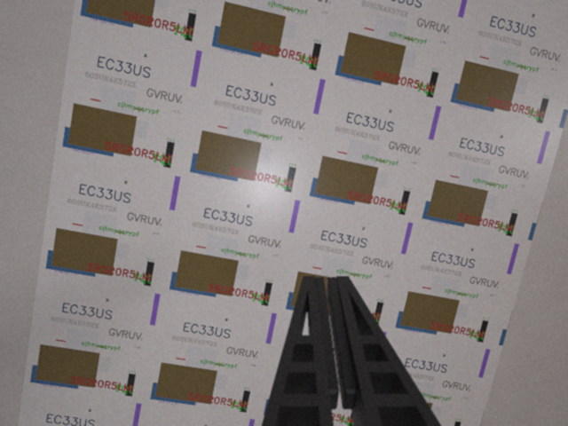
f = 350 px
[request] Which way is the sheet of paper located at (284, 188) from the gripper, left or right?
[reply] left
[request] Which is nearer to the fingers' tips: pixel (380, 289) or pixel (471, 323)?
[reply] pixel (380, 289)
[request] Please say whether pixel (270, 232) lies to the right of the robot's hand. Yes or no?
[reply] no
[request] How far forward of the tool tip is pixel (270, 232), along the tool axis?
[reply] 5.6 cm
[request] how far do the fingers have to go forward to get to the sheet of paper
[reply] 6.4 cm
